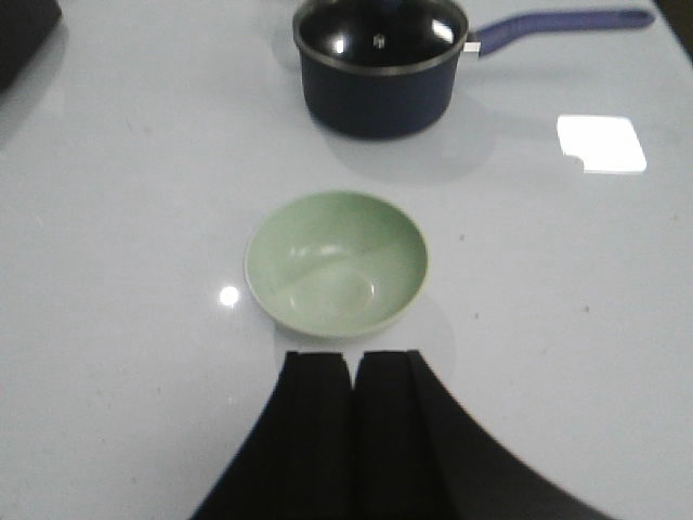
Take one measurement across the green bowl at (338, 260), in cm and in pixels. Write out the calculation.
True size ≈ 13.3 cm
Opposite edges: (245, 264), (427, 264)
Size in pixels = 427 − 245 = 182 px
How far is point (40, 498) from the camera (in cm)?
34.3
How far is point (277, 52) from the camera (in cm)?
64.8
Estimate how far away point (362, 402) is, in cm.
10.0
